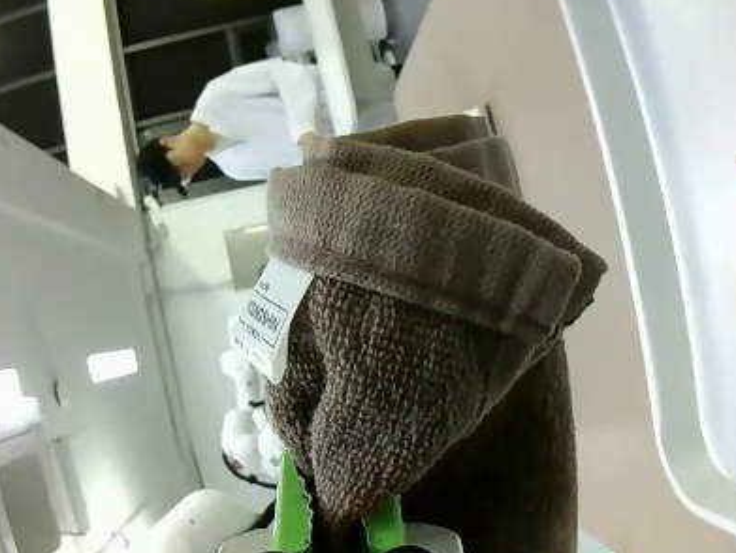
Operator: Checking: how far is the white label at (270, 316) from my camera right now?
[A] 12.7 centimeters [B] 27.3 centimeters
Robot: A
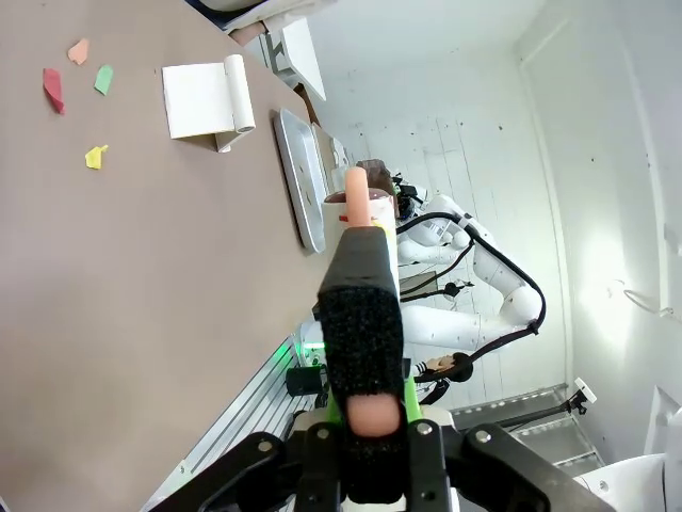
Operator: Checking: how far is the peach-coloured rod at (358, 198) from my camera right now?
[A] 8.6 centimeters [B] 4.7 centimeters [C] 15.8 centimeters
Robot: C
